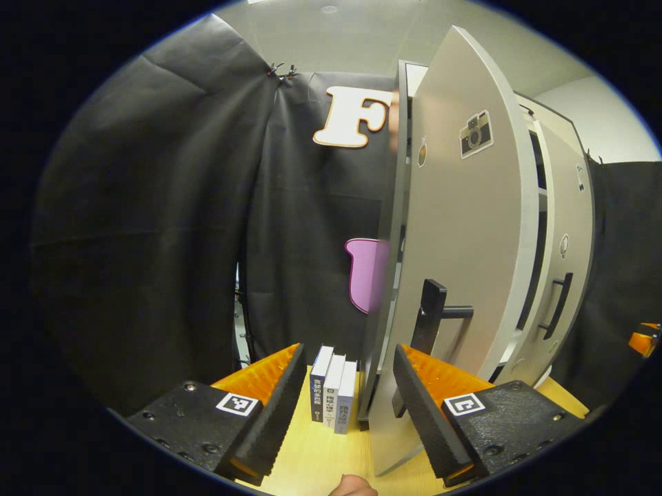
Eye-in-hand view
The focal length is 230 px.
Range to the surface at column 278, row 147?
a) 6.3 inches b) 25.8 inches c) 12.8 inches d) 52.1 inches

b

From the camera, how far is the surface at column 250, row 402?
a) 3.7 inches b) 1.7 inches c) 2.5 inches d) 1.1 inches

c

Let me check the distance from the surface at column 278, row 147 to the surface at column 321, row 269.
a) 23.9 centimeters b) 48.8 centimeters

b

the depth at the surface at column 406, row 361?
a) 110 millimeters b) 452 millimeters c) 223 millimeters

a

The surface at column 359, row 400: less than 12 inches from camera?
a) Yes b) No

b

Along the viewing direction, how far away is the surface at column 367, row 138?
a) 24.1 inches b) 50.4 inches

a

